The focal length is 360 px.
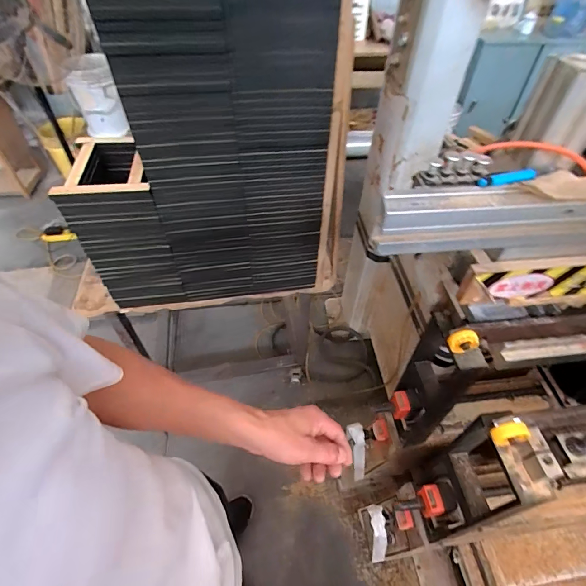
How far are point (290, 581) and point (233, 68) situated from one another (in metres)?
1.499

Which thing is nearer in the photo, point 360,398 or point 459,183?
point 459,183

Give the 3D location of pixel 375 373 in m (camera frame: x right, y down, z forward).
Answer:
(0.384, 0.372, 1.663)

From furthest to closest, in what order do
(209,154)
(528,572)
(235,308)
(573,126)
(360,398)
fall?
(235,308) → (360,398) → (528,572) → (209,154) → (573,126)

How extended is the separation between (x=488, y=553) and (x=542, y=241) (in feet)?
3.049

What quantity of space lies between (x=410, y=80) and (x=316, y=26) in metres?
0.383

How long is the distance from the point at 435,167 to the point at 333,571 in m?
1.382

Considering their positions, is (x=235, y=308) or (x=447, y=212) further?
(x=235, y=308)

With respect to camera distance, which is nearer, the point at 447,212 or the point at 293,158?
the point at 447,212

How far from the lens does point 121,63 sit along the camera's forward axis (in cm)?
58.1

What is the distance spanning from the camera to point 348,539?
4.317ft

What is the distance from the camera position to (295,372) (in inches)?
63.85

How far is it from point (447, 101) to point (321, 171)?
44.2 centimetres

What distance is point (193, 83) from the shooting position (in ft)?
1.991

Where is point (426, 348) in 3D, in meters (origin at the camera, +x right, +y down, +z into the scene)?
(0.315, 0.130, 0.839)

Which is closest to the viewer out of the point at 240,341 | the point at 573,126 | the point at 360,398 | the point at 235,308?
the point at 573,126

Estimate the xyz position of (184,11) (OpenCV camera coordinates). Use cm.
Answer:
(-16.6, -43.2, 53.6)

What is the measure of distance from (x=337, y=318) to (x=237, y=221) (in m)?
1.127

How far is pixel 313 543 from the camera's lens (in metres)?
1.309

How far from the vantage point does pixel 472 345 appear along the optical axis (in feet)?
2.048

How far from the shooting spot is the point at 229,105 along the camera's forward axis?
648 millimetres

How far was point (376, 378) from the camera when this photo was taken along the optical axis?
65.27 inches

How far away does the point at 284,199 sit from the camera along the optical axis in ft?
2.732
